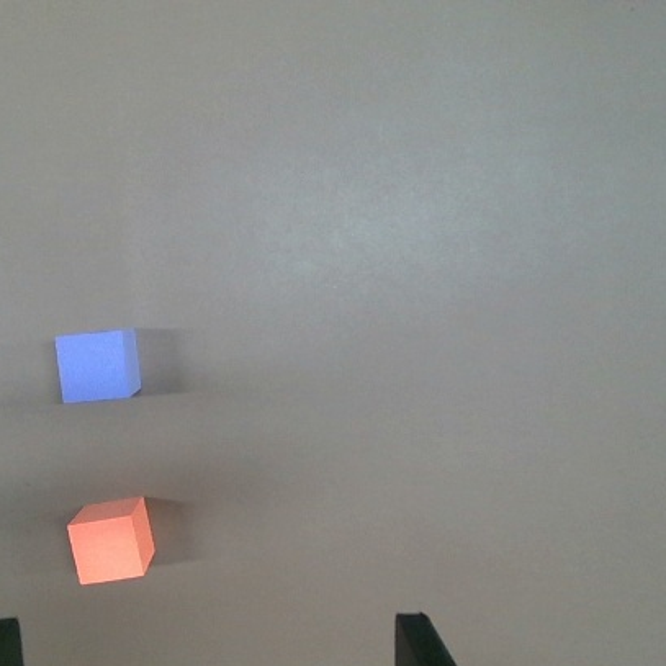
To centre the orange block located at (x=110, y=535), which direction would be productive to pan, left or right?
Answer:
left
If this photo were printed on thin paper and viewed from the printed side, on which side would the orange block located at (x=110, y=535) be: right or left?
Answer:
left
